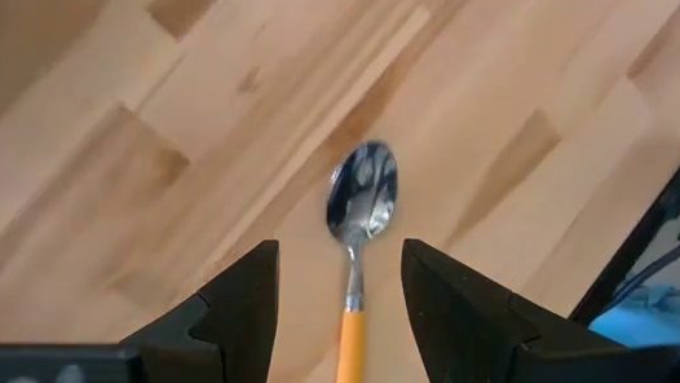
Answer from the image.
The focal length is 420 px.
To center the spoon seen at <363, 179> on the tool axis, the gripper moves 2.1 centimeters to the right and 2.2 centimeters down.
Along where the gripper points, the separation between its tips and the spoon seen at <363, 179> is 12.9 centimeters.
